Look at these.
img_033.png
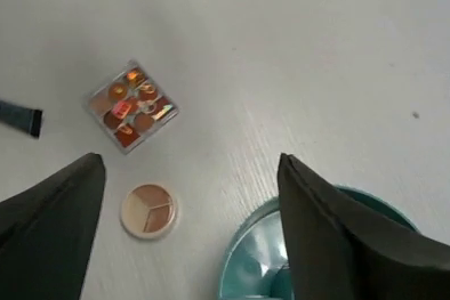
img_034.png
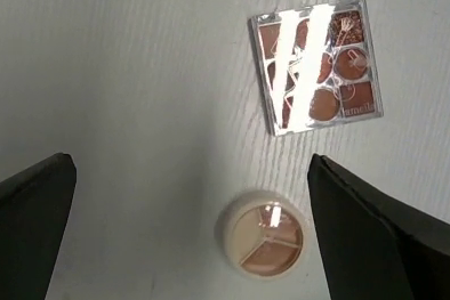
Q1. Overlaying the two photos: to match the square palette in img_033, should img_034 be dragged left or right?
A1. left

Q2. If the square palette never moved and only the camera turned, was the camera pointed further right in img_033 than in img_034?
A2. yes

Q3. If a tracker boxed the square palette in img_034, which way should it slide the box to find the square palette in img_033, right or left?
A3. left

